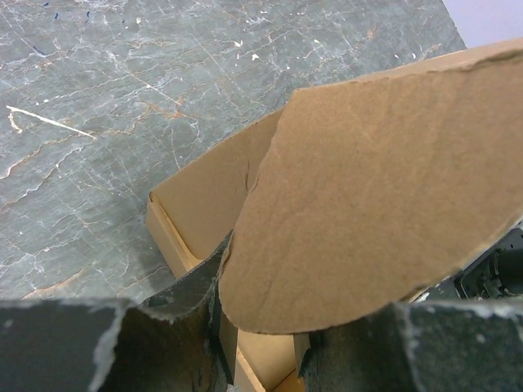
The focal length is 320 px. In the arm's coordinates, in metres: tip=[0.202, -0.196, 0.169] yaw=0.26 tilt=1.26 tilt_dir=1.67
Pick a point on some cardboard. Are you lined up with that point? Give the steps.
Cardboard: pixel (389, 181)
Going straight down, the gripper lands at: (261, 236)
Gap right in the image ~ -0.014 m (measured parallel to the ground, though from here the point appears right of the landing spot)
Gap up in the image ~ -0.009 m (measured parallel to the ground, though from here the point appears above the landing spot)
Image right, in the arm's axes = (cos(yaw), sin(yaw)) = (cos(0.26), sin(0.26)) = (0.966, 0.257)
Image up, in the arm's axes = (-sin(yaw), cos(yaw)) = (-0.257, 0.966)
Move = gap right * image right + gap up * image up = -0.014 * (0.966, 0.257) + (-0.009) * (-0.257, 0.966) = (-0.011, -0.012) m
Target = tip + move = (0.202, -0.196) + (-0.011, -0.012) = (0.191, -0.208) m
Length of the move = sqrt((-0.011)**2 + (-0.012)**2) = 0.016 m
Lined up (within 0.02 m)? 0.016 < 0.02, so yes
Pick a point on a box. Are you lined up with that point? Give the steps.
Box: pixel (193, 208)
Going straight down, the gripper lands at: (261, 236)
Gap right in the image ~ -0.018 m
Gap up in the image ~ 0.030 m
Image right, in the arm's axes = (cos(yaw), sin(yaw)) = (cos(0.26), sin(0.26)) = (0.966, 0.257)
Image up, in the arm's axes = (-sin(yaw), cos(yaw)) = (-0.257, 0.966)
Move = gap right * image right + gap up * image up = -0.018 * (0.966, 0.257) + 0.030 * (-0.257, 0.966) = (-0.025, 0.024) m
Target = tip + move = (0.202, -0.196) + (-0.025, 0.024) = (0.177, -0.172) m
Length of the move = sqrt((-0.025)**2 + 0.024**2) = 0.035 m
Lined up (within 0.02 m)? 0.035 >= 0.02, so no
